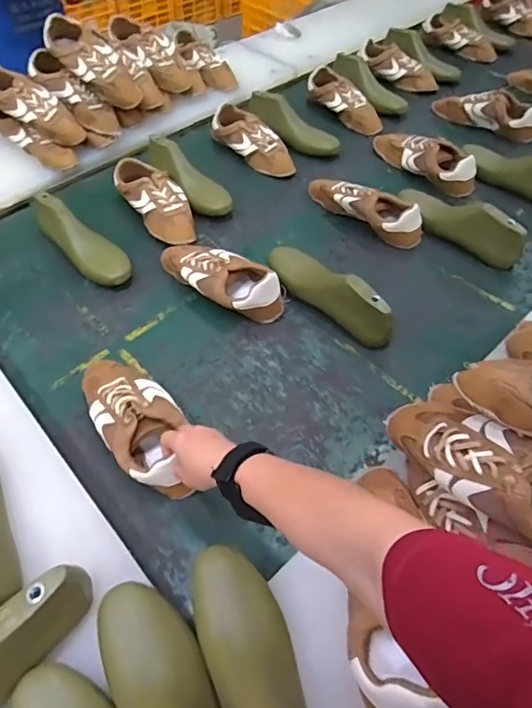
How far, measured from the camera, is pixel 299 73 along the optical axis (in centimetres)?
124.8

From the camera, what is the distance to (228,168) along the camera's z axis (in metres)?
1.065

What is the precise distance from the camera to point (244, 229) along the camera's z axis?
95.9cm

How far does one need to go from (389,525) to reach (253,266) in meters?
0.546

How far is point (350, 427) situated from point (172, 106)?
86.9 cm

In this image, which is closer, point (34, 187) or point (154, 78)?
point (34, 187)

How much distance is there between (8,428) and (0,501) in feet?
0.332

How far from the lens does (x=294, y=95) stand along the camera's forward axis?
1284mm

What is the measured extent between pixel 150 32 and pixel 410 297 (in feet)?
2.884

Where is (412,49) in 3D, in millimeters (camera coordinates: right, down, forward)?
(410, -856, 1331)

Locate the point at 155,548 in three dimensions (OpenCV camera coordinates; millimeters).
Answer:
(-135, 235, 611)

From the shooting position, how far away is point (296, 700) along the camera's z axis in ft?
1.572

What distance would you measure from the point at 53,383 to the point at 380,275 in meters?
0.584

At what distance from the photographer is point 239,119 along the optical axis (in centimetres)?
106.1

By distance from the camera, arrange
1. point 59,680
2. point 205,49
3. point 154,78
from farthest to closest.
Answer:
point 205,49
point 154,78
point 59,680

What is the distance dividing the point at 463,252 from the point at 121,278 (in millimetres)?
633

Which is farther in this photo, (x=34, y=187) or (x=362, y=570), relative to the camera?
(x=34, y=187)

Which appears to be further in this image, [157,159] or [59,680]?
[157,159]

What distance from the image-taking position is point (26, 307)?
0.825m

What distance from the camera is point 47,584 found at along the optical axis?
462 mm

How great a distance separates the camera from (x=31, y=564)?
0.548 meters

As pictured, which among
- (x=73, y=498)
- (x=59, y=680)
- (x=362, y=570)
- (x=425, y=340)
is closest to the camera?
(x=362, y=570)

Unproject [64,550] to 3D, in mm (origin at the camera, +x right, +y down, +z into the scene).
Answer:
(-228, 220, 562)
